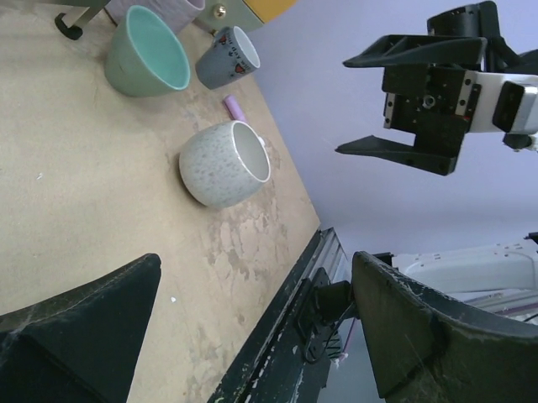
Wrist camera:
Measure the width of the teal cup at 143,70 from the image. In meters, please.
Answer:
My estimate is 0.086 m.
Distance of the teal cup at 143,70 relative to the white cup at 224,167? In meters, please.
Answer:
Roughly 0.120 m.
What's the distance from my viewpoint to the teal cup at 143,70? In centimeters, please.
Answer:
30.8 cm from the camera.
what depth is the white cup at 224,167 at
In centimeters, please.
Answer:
Approximately 34.7 cm.
